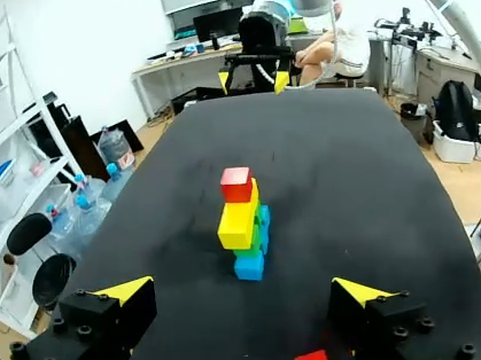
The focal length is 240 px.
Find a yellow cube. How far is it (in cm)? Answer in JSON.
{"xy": [238, 216], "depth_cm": 27.2}
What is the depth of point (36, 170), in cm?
120.6
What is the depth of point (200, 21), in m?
2.338
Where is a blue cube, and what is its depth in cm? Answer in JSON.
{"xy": [248, 267], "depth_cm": 28.7}
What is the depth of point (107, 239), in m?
0.412
